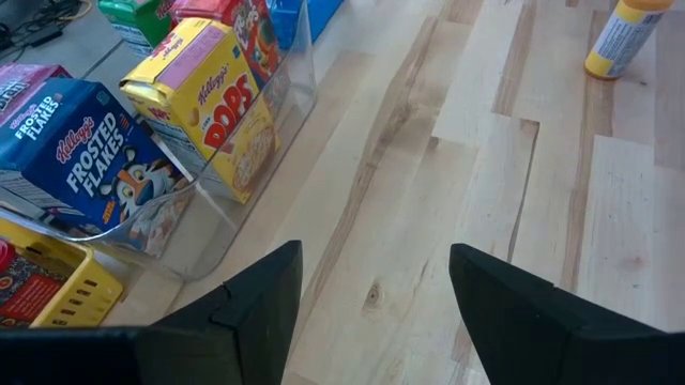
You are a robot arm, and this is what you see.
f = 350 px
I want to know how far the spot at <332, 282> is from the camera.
roughly 10.2 inches

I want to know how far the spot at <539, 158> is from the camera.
roughly 11.5 inches

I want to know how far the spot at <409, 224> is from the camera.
roughly 10.8 inches

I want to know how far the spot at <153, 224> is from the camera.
roughly 10.6 inches

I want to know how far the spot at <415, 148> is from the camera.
roughly 12.3 inches

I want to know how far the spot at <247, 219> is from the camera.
roughly 11.6 inches

